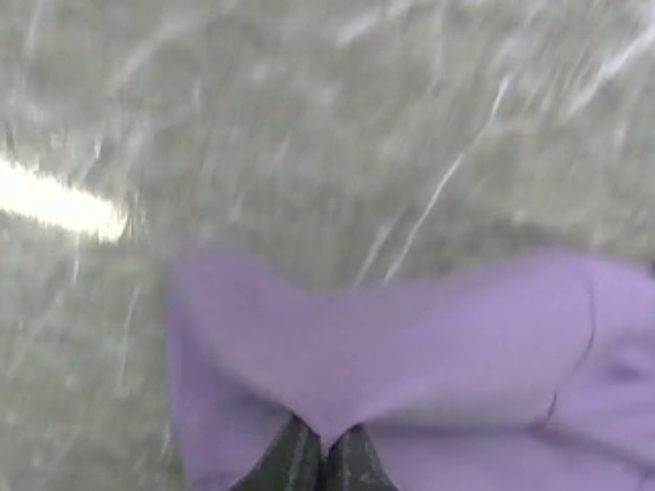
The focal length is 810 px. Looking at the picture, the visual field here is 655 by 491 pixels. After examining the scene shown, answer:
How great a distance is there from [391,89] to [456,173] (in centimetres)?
5.0

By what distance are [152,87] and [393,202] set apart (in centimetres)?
11.6

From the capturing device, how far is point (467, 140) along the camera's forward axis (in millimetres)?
390

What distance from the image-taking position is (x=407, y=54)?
384 millimetres

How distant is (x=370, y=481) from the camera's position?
103 mm

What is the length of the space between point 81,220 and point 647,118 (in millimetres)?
289

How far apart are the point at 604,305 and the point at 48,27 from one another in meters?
0.268

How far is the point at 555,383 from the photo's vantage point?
37.0 cm

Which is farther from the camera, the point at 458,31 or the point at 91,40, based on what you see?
the point at 458,31

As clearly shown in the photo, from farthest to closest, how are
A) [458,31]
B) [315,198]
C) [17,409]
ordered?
[458,31] > [315,198] > [17,409]

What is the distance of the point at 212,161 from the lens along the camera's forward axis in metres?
0.351

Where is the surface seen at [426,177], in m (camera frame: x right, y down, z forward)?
(0.047, -0.031, 0.381)

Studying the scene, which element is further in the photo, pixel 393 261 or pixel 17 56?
pixel 393 261

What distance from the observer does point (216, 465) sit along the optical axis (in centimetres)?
33.1

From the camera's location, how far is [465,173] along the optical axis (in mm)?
388

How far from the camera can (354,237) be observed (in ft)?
1.205

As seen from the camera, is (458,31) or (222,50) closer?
(222,50)

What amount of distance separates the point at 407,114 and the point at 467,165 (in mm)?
38

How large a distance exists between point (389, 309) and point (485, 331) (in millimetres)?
45

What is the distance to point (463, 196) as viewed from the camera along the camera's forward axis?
0.386m

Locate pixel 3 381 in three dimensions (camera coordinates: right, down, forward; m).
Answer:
(-0.127, 0.053, 0.317)

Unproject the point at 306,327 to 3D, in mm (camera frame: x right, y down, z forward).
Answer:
(-9, 36, 345)

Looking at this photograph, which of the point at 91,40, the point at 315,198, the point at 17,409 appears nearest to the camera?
the point at 17,409
